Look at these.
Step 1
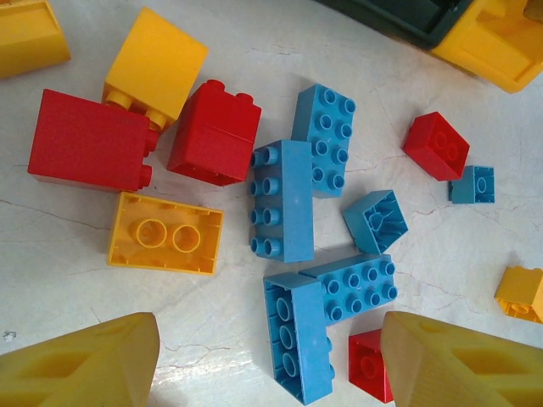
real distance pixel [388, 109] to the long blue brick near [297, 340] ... 183 millimetres
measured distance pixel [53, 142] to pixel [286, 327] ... 142 millimetres
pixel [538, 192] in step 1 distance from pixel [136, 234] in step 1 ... 427 millimetres
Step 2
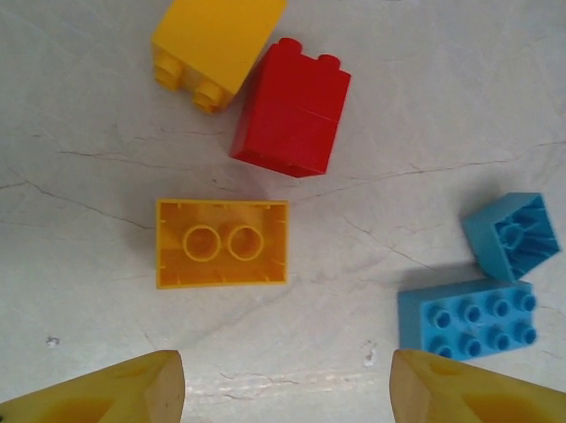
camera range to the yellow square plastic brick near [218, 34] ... 134 millimetres
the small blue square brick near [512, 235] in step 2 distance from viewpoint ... 196 millimetres
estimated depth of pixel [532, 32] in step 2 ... 210 millimetres
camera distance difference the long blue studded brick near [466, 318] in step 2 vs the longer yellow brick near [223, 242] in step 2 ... 28 millimetres
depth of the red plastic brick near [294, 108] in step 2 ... 142 millimetres
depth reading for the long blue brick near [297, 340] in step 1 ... 172 millimetres
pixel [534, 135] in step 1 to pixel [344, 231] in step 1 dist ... 299 millimetres
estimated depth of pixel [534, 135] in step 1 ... 369 millimetres
